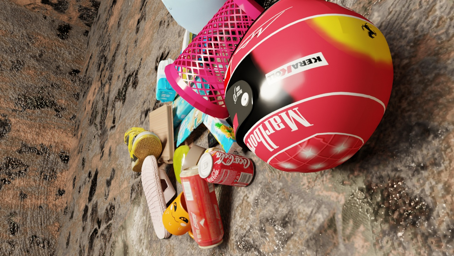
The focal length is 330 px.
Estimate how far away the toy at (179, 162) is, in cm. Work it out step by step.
Opposite edges: (186, 145), (177, 181)
Real span across the view: about 10.3 cm
Span in pixels = sqrt((186 - 177)^2 + (181 - 145)^2) = 37 px
Distance = focal length * real span / span in pixels = 330 * 10.3 / 37 = 91.9 cm
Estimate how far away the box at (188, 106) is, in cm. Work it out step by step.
Opposite edges: (171, 64), (181, 143)
Real span across the view: about 22.6 cm
Span in pixels = sqrt((181 - 171)^2 + (143 - 64)^2) = 80 px
Distance = focal length * real span / span in pixels = 330 * 22.6 / 80 = 93.2 cm
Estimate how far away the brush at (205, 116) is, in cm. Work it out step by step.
Opposite edges: (207, 97), (206, 127)
Real span across the view: about 8.1 cm
Span in pixels = sqrt((207 - 206)^2 + (127 - 97)^2) = 30 px
Distance = focal length * real span / span in pixels = 330 * 8.1 / 30 = 89.1 cm
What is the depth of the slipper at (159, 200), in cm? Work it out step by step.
Opposite edges: (147, 155), (169, 236)
Real span across the view: about 24.2 cm
Span in pixels = sqrt((169 - 147)^2 + (236 - 155)^2) = 84 px
Distance = focal length * real span / span in pixels = 330 * 24.2 / 84 = 95.1 cm
